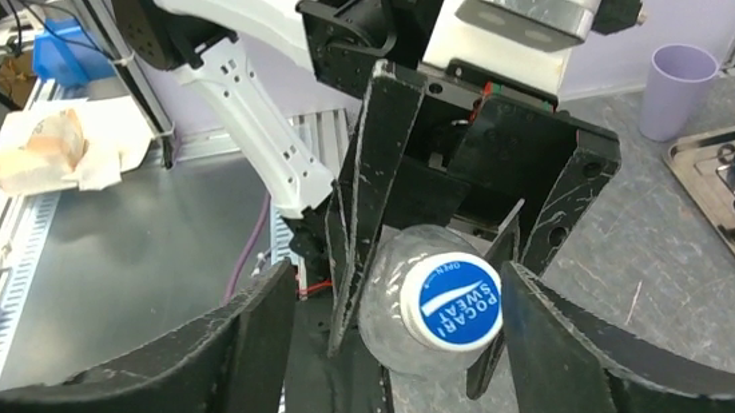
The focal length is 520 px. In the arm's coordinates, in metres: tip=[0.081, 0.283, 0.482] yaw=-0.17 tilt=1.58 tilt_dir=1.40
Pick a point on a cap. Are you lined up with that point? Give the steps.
Cap: at (451, 298)
Where the gripper would land if lowered straight down: (404, 313)
Offset right in the image ≈ 0.014 m
Offset up in the image ≈ -0.002 m
Image right, in the arm's axes = (cos(yaw), sin(yaw)) = (cos(-0.17), sin(-0.17)) = (0.986, -0.169)
Image up, in the arm's axes = (-sin(yaw), cos(yaw)) = (0.169, 0.986)
Move = offset right × image right + offset up × image up = 0.014 × (0.986, -0.169) + (-0.002) × (0.169, 0.986) = (0.013, -0.004) m
Target = tip + move = (0.081, 0.283) + (0.013, -0.004) = (0.094, 0.279) m
Length of the move = √(0.013² + (-0.004)²) = 0.014 m
Lined up (within 0.02 m)? 0.014 < 0.02, so yes
